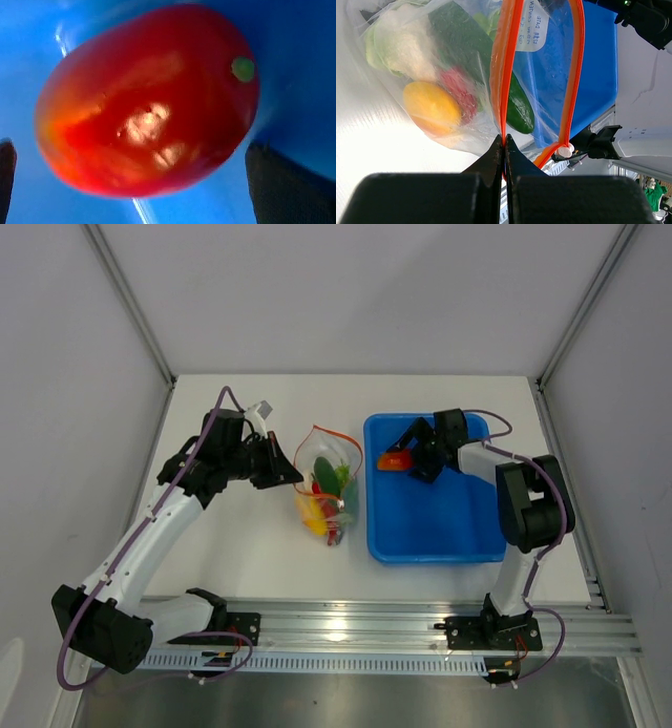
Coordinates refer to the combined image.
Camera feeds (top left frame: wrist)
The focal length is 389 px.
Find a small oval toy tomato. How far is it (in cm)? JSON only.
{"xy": [146, 98], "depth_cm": 11.8}
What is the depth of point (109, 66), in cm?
12.4
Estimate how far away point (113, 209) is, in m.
0.21
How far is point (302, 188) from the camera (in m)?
0.10
